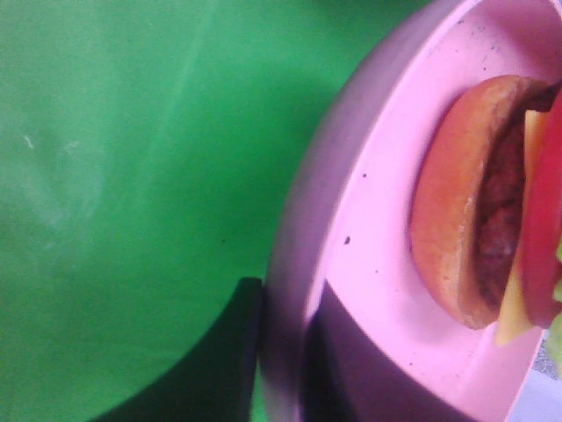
How would you describe where the pink plate at (383, 105) is, relative to the fingers, on all three gripper axes? In cm, please.
The fingertips need to go 2.1 centimeters right, 5.7 centimeters up and 1.0 centimeters back.
Is the bun at (445, 197) less than 4 centimeters away from the gripper tips or not?
No
